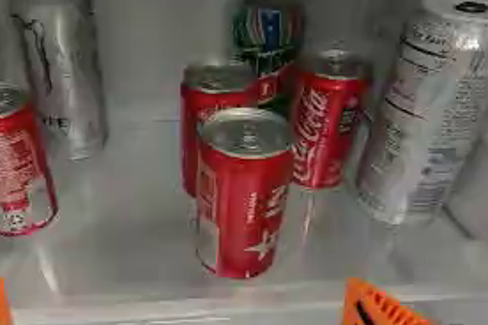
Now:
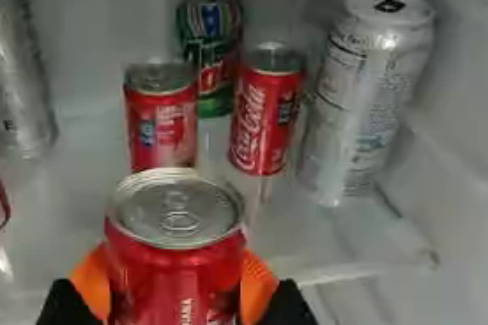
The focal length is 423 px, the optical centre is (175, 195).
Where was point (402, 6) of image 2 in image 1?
[484, 7]
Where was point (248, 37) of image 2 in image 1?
[307, 47]
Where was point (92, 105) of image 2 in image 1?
[143, 110]
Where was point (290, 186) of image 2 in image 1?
[347, 201]
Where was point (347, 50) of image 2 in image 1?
[424, 50]
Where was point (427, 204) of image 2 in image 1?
out of view
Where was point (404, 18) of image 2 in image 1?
out of view
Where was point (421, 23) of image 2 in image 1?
out of view
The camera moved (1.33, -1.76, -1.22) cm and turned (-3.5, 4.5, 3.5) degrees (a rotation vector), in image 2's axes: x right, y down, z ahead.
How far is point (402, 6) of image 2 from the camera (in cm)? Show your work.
Same point in image 1: (484, 7)
Lens distortion: small
Corrected for the turn = (484, 7) rotated by (3.5, -4.5, -3.5) degrees = (432, -31)
Parallax in y = -31 − 6 = -37 px
Pixels from centre = -31 − 195 = -226 px
Depth = (focal length × move down − pixels from centre × move ahead) ÷ parallax = (423 × (-1.76) − (-226) × (-1.22)) ÷ (-37) = (-744.48 − 275.72) ÷ (-37) = -1020.2 ÷ (-37) = 27.6 cm
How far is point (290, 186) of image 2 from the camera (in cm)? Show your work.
Same point in image 1: (347, 201)
Lens distortion: small
Corrected for the turn = (347, 201) rotated by (3.5, -4.5, -3.5) degrees = (309, 166)
Parallax in y = 166 − 186 = -20 px
Pixels from centre = 166 − 195 = -29 px
Depth = (focal length × move down − pixels from centre × move ahead) ÷ parallax = (423 × (-1.76) − (-29) × (-1.22)) ÷ (-20) = (-744.48 − 35.38) ÷ (-20) = -779.86 ÷ (-20) = 39.0 cm
